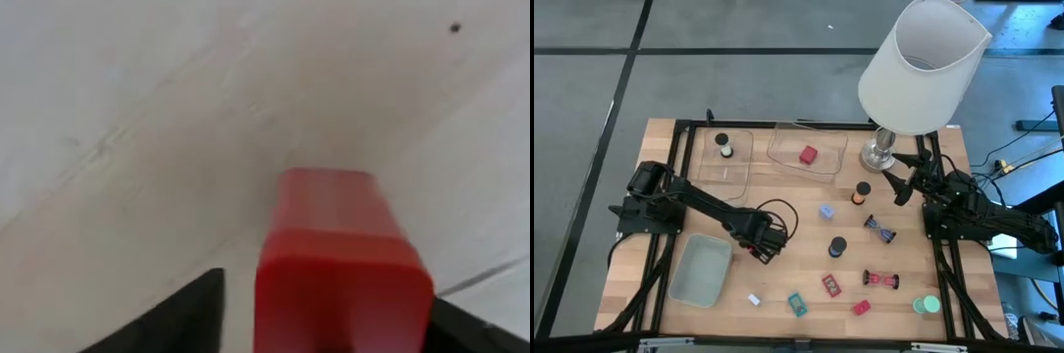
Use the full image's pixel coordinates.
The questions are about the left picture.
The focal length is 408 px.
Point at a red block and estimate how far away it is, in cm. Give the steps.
Location: (338, 275)
Edges: (255, 301), (428, 309)
Apparent size = √((428 − 255)² + (309 − 301)²) = 173 px
Actual size ≈ 2.7 cm
Depth = focal length × actual size ÷ apparent size = 408 × 2.7 ÷ 173 = 6.4 cm
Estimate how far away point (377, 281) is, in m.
0.061
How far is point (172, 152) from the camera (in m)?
0.112
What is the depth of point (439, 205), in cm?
11.1
